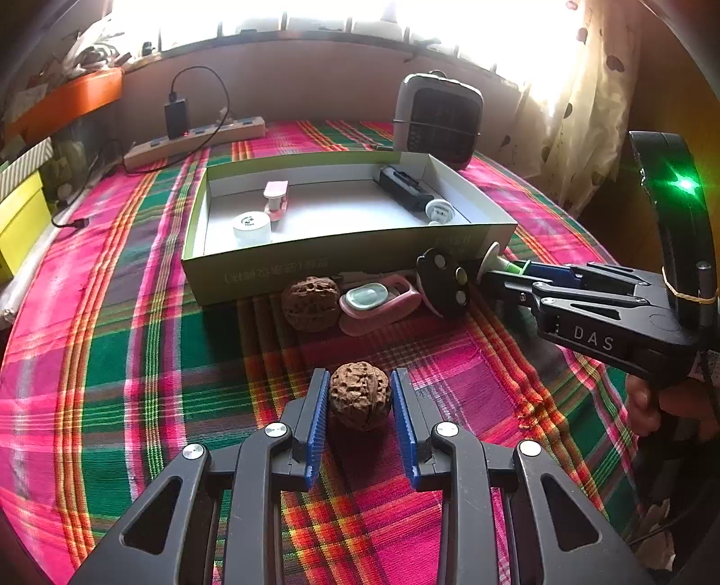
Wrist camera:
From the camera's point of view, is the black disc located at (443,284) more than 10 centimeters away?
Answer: yes
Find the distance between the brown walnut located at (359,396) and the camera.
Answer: 10.1 centimeters
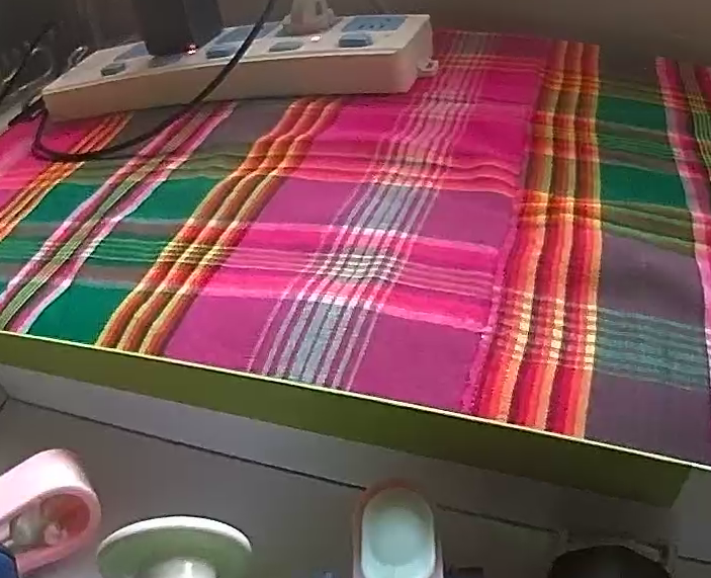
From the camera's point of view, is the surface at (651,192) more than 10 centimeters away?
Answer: yes
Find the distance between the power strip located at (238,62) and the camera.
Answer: 33.8 centimeters
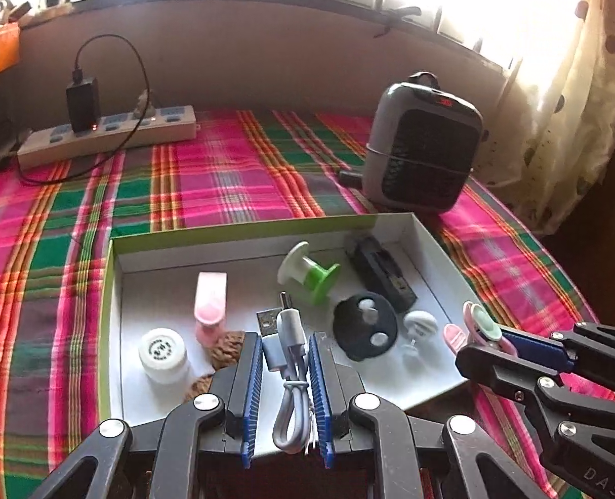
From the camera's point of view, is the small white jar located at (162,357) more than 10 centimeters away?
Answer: yes
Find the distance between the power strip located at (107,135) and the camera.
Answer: 31.0 centimeters
